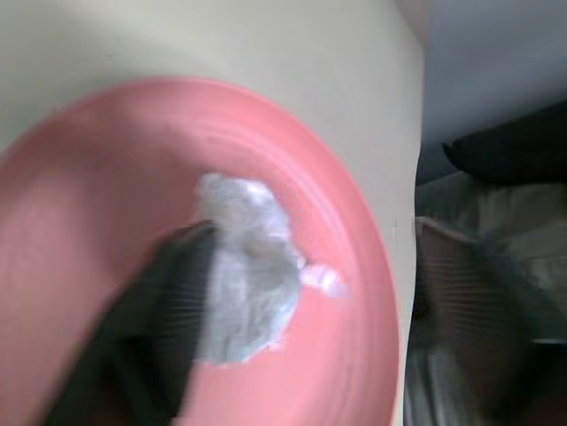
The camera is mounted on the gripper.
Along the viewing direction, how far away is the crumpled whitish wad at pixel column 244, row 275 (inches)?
4.8 in.

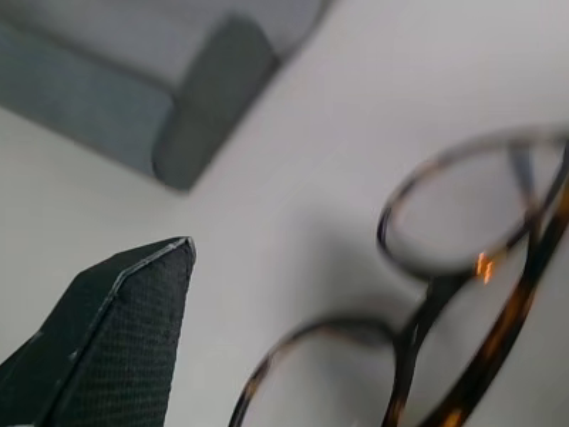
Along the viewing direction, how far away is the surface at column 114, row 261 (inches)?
3.3 in.

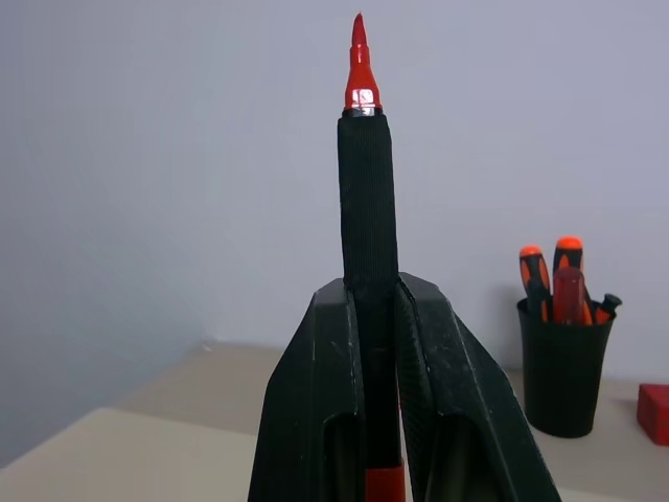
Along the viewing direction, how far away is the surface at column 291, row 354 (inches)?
2.8 in.

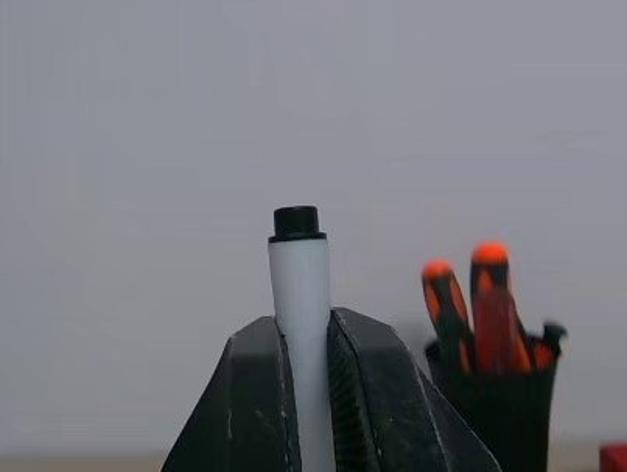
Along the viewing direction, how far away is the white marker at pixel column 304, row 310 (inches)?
3.7 in.

